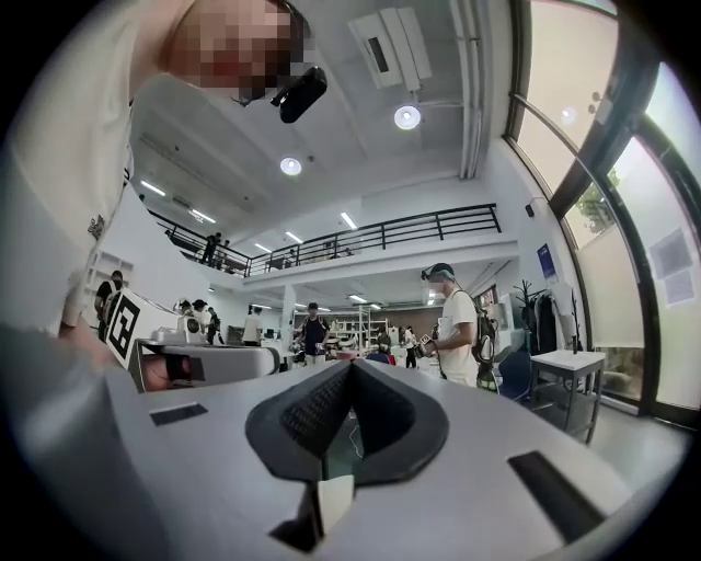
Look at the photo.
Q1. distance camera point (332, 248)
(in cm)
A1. ~451cm.

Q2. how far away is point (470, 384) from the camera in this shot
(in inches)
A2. ~35in.

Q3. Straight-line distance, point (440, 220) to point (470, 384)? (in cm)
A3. ~345cm.

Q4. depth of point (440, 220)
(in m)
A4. ~3.40m.

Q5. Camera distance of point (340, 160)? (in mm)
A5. ~4415mm.

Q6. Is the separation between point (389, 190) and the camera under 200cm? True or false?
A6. False.

